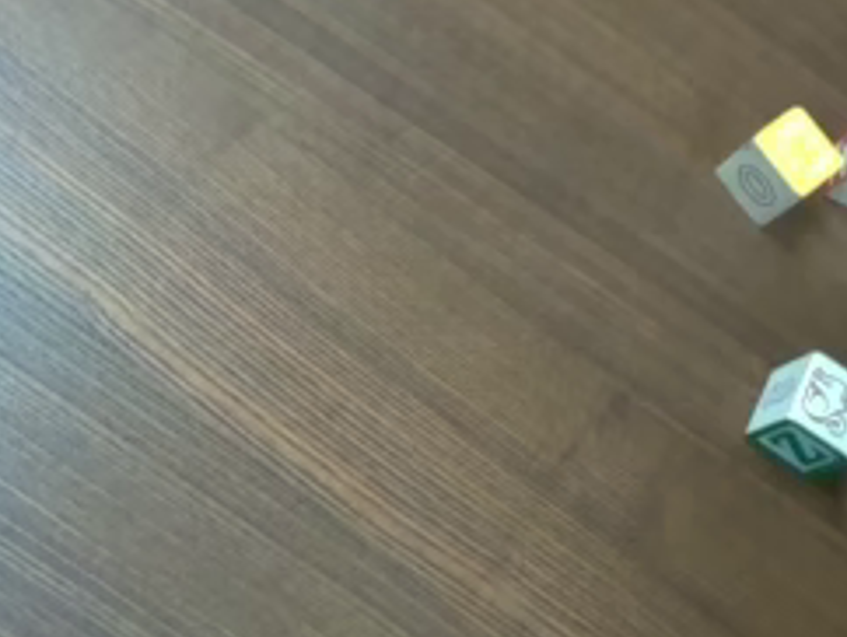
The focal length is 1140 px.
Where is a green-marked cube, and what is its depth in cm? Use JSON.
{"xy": [820, 404], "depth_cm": 40.3}
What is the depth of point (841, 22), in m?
0.512
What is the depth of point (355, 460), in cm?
38.1
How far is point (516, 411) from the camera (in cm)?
40.3
